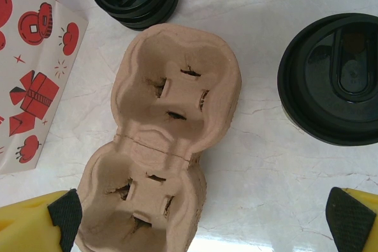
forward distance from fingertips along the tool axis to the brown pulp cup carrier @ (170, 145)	103 mm
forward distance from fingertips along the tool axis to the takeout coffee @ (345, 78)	81 mm
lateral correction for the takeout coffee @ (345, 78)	Right 90 mm
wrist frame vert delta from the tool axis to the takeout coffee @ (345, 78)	Up 20 mm
